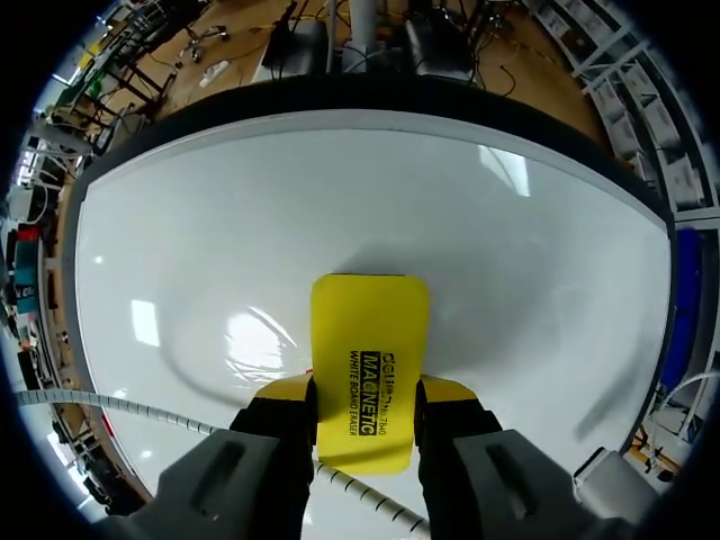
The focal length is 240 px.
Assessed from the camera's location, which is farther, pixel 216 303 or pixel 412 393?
pixel 216 303

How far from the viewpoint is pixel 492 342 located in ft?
0.414

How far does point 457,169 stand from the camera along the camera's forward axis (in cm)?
12.3

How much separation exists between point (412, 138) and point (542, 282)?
0.124m

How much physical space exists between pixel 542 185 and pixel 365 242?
0.132 m

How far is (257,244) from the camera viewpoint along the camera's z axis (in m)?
0.126

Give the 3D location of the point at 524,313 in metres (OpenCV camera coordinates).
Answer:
(0.101, 0.024, 0.125)

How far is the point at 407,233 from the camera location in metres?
0.125

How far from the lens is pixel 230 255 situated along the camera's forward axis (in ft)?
0.415

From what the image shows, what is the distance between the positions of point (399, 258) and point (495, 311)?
0.067 metres

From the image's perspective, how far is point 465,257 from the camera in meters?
0.125

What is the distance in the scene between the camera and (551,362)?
12.6cm

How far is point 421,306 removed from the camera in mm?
90

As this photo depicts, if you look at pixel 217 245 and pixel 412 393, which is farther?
pixel 217 245

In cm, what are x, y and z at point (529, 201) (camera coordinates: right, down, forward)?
(10.7, -4.8, 12.3)

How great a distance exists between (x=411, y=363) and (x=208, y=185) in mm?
160

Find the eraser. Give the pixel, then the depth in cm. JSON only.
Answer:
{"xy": [371, 365], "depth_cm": 8.8}
